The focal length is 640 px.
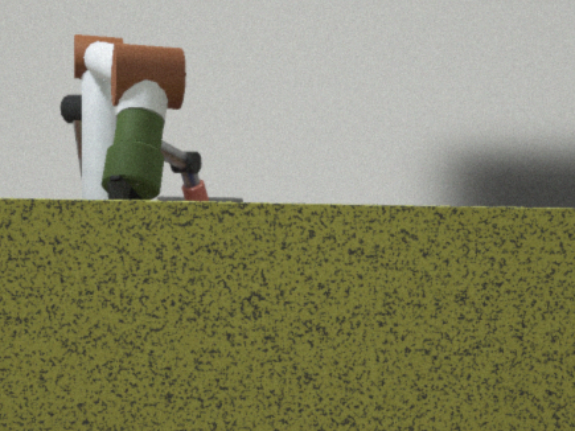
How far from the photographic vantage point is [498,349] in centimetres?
62.7

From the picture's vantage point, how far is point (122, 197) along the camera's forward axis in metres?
0.778

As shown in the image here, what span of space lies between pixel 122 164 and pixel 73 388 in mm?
304

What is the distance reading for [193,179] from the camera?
1819 mm

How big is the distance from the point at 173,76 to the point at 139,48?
0.060m

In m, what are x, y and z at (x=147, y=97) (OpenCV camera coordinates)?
(-0.186, -0.157, 0.843)

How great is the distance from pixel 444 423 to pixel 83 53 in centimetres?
95.3

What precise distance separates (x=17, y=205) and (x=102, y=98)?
701 millimetres

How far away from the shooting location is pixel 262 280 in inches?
23.64

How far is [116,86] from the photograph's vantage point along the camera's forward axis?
84.3 cm

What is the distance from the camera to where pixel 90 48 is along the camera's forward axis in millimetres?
1200

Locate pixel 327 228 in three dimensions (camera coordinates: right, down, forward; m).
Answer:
(0.036, 0.012, 0.603)

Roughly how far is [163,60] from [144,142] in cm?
12.3

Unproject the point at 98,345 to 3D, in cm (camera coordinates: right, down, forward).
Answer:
(-17.6, 12.1, 58.9)

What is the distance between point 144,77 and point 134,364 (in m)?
0.415

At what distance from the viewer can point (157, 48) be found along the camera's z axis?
0.876m

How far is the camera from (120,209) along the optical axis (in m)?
0.583

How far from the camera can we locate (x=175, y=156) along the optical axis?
5.622 feet
